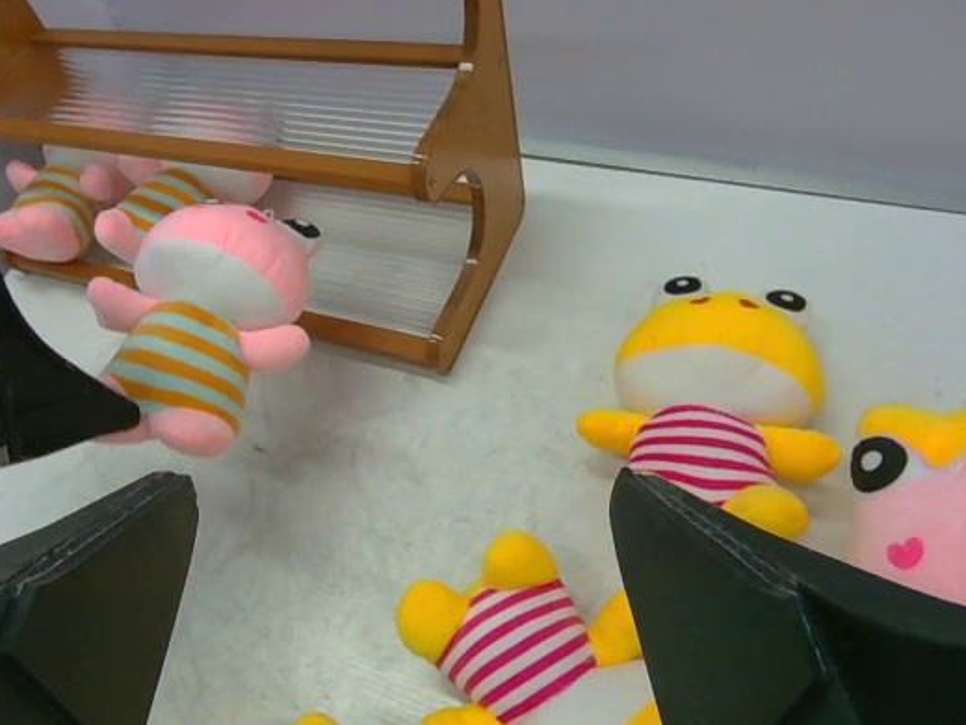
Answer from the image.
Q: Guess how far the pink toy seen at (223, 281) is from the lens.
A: 17.2 inches
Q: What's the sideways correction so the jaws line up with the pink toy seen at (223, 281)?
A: left: 4.1 inches
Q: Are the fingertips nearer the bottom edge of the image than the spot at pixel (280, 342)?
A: yes
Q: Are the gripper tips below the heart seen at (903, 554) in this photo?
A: no
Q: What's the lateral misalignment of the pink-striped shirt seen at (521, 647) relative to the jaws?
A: right: 2.5 inches
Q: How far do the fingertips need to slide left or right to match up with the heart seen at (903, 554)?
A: right: 8.7 inches
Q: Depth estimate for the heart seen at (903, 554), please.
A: 12.4 inches
